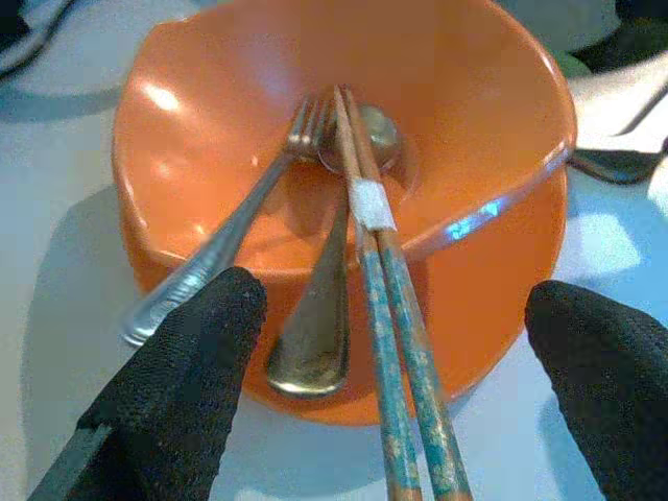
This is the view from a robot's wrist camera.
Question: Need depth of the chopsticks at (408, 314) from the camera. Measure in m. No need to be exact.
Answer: 0.09 m.

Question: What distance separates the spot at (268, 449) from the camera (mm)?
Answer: 169 mm.

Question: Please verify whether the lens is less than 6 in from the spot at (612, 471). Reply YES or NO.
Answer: YES.

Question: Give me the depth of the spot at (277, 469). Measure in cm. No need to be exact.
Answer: 16 cm.

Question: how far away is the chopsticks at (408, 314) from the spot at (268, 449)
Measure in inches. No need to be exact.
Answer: 4 in.

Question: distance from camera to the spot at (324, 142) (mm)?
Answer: 209 mm.

